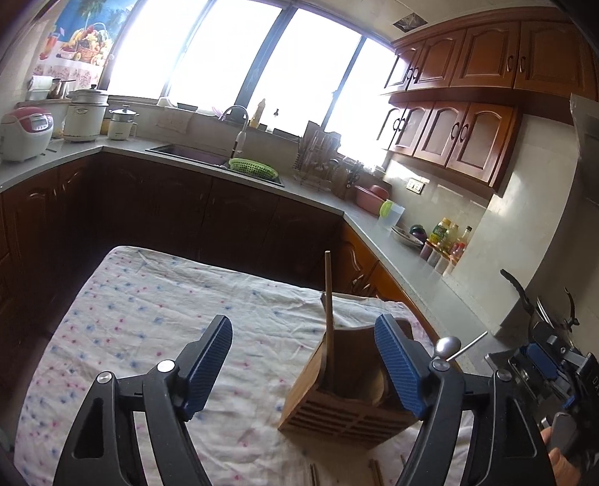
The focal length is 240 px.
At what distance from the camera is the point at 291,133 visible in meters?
1.572

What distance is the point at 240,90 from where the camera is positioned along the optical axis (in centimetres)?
142.4

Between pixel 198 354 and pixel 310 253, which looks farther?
pixel 310 253

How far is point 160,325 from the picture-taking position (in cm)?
29.3

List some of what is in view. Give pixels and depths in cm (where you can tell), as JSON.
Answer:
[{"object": "flowered cloth", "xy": [145, 319], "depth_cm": 28.7}, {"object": "wooden utensil holder", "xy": [352, 393]}]

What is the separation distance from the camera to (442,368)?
6.6 centimetres

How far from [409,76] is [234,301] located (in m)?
1.944

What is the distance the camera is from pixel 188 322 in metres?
0.323

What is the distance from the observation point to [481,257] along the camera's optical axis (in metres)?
0.828

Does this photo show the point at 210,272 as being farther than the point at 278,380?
Yes

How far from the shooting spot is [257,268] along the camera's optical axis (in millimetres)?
1278

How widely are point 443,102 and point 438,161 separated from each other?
0.469 meters

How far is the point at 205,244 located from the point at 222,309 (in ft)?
2.899

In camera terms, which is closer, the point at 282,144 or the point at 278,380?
the point at 278,380

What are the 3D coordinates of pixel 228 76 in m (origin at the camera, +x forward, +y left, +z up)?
(1.380, 0.508, 1.197)

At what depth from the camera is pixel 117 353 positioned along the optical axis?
0.713 feet

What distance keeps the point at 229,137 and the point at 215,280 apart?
1.329m

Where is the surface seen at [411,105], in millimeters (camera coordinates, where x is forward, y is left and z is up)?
(1485, -845, 1057)
